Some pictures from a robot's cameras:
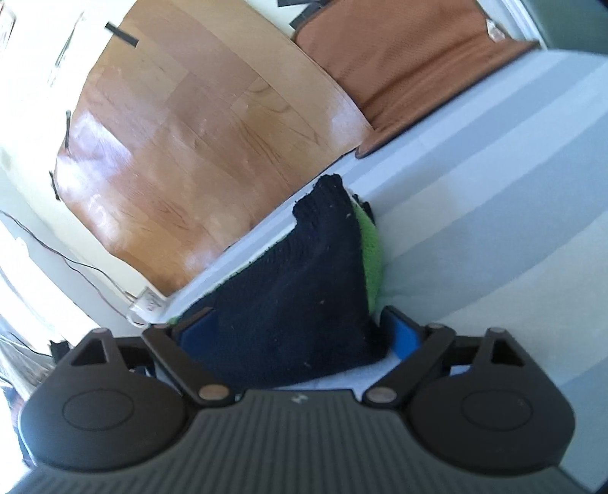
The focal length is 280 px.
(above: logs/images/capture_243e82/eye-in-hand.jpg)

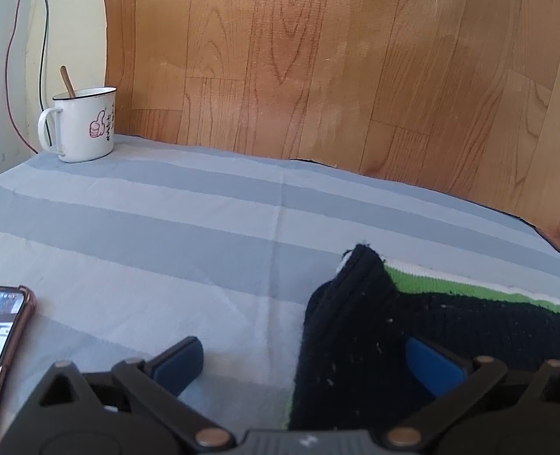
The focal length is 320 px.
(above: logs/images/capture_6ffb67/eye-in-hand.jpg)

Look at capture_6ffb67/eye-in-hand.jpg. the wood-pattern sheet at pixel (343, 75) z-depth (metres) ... 0.384
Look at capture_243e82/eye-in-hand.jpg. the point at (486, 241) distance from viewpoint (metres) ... 0.138
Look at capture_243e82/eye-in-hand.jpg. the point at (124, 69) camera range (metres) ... 0.448
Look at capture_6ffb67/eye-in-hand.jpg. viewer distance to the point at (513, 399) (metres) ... 0.067
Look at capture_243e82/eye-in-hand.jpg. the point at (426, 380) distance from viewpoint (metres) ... 0.064
